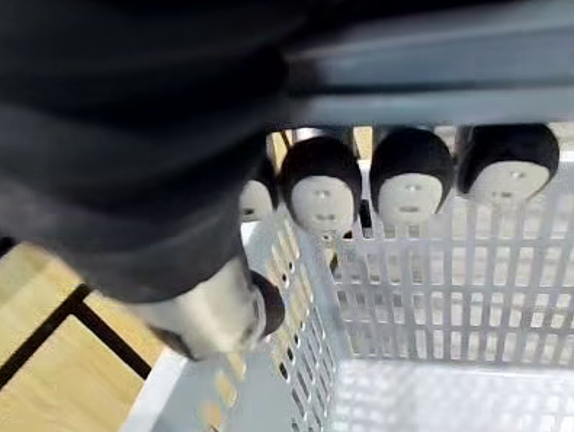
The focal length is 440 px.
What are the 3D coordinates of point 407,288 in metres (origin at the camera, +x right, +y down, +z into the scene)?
(0.093, 0.056, 0.329)

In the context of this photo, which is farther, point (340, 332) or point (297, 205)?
point (340, 332)

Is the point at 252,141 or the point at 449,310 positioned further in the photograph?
the point at 449,310

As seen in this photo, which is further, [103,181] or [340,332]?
[340,332]

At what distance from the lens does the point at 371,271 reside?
32.5 centimetres

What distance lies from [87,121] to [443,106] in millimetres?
55

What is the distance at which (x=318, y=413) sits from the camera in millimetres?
326

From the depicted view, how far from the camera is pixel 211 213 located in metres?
0.070

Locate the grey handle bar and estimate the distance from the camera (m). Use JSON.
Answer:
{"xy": [525, 61], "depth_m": 0.068}

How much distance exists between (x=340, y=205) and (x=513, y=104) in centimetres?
3.8

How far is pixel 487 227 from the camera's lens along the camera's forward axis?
0.919 ft

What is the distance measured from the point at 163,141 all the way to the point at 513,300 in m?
0.317

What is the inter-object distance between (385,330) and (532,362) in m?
0.121

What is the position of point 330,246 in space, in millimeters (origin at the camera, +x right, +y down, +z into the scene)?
(33, 23, 322)

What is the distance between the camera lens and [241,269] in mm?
93

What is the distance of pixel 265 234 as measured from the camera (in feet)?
0.877

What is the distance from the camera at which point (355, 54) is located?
0.239 ft

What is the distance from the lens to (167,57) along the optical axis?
0.052 metres
